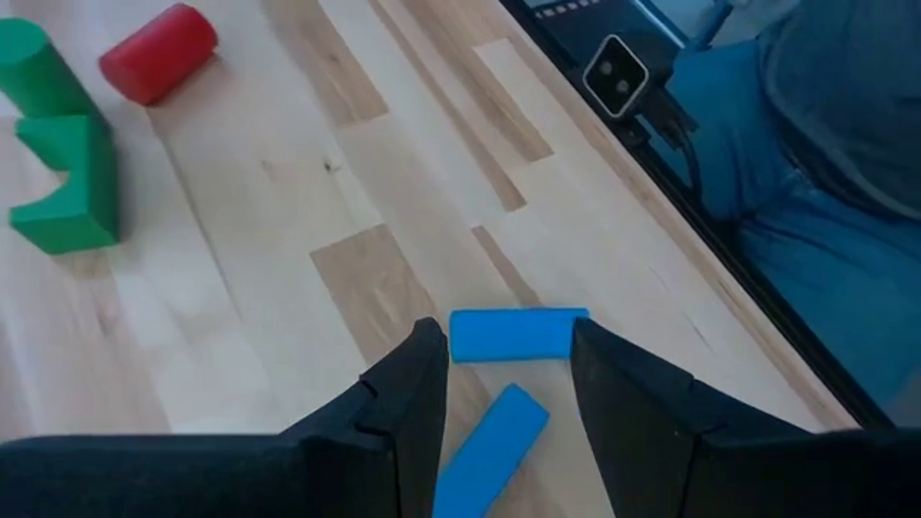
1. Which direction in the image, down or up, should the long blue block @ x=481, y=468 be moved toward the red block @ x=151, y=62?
Up
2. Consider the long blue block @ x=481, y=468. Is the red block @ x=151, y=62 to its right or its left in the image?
Left
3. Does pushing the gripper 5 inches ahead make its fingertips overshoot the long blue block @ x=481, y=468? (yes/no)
Yes
